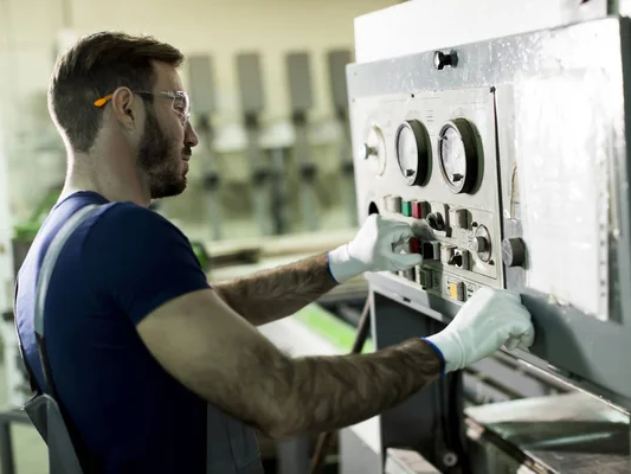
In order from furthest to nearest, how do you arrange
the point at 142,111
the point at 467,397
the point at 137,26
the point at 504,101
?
the point at 137,26, the point at 467,397, the point at 142,111, the point at 504,101

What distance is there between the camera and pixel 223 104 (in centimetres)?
492

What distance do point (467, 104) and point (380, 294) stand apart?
1.96ft

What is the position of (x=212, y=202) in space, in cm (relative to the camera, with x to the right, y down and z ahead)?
(-64, -22, 477)

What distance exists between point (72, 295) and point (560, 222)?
0.67 meters

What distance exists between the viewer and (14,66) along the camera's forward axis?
15.5 ft

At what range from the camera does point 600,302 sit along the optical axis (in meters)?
0.86

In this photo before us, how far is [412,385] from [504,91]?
0.42 meters

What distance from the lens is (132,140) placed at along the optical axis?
4.19 ft

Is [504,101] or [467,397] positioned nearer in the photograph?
[504,101]

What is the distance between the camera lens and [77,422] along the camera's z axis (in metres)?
1.15

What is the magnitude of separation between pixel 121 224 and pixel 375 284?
2.11ft

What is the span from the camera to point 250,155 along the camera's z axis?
4.85m

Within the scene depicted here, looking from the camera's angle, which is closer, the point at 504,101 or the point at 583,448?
the point at 504,101

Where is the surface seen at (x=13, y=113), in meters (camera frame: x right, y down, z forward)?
(-1.87, -0.77, 4.79)

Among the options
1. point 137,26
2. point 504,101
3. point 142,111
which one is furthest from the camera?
point 137,26

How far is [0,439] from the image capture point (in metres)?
2.66

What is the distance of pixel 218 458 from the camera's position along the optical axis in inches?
48.0

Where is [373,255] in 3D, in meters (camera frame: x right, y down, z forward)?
(0.11, 0.03, 1.40)

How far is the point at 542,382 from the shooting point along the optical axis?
2074mm

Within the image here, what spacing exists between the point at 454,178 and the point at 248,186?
12.9ft

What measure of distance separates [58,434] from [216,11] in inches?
161

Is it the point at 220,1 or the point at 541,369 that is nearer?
the point at 541,369
